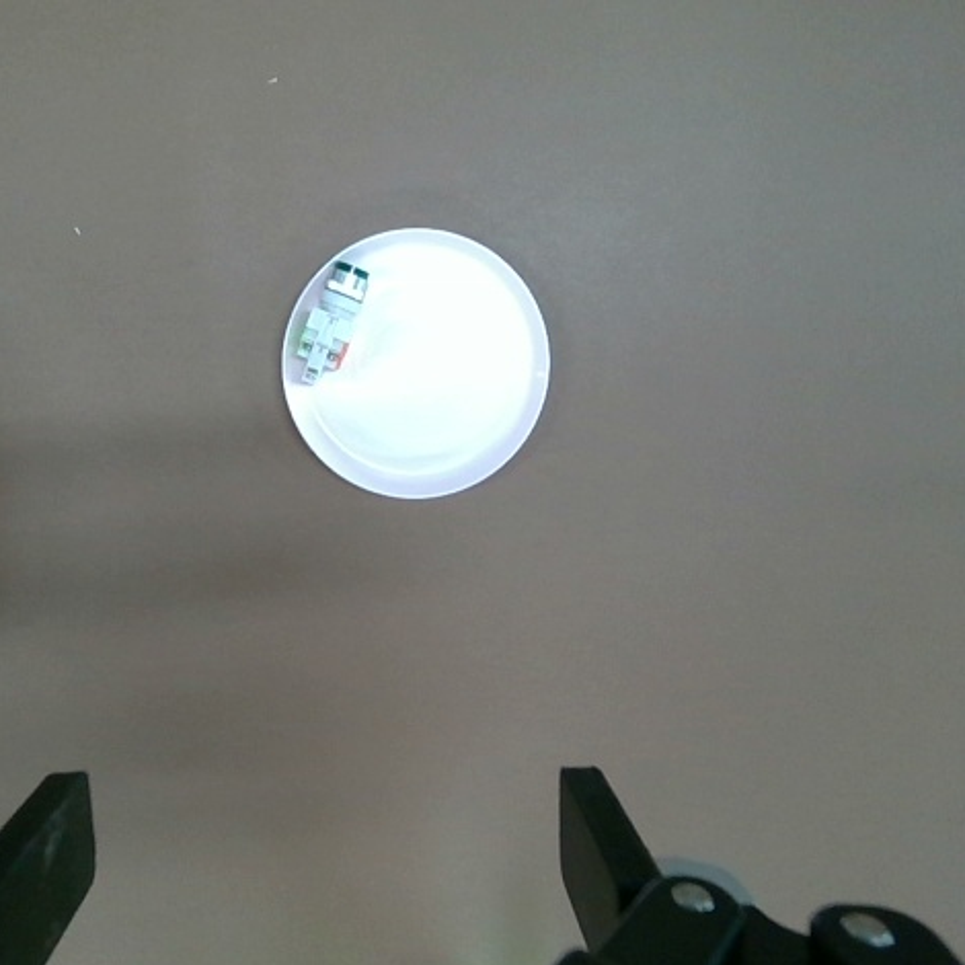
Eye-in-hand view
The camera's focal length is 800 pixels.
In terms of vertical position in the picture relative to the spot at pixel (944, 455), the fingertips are further down.
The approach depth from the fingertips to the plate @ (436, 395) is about 41 cm.
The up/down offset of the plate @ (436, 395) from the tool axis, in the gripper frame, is 8 cm up.
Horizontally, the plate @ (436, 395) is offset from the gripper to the right.
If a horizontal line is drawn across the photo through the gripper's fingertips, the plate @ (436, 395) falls above it.
